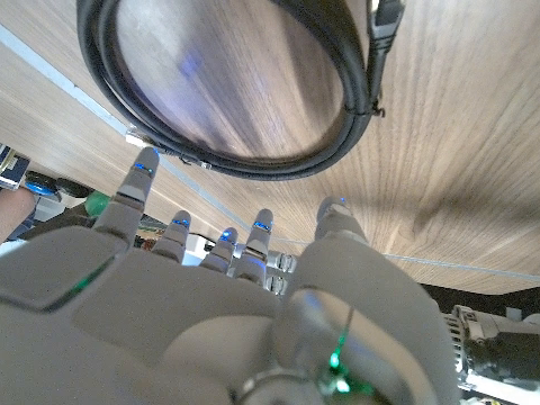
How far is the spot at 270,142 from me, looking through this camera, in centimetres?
Approximately 21.4 centimetres.
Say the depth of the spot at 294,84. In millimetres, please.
Around 154 millimetres.
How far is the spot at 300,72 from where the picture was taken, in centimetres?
Close to 14.4 centimetres.
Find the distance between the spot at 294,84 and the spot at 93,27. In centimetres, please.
Around 11.5 centimetres.
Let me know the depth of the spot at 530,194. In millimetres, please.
Roughly 212 millimetres from the viewpoint.
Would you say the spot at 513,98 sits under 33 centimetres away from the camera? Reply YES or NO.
YES
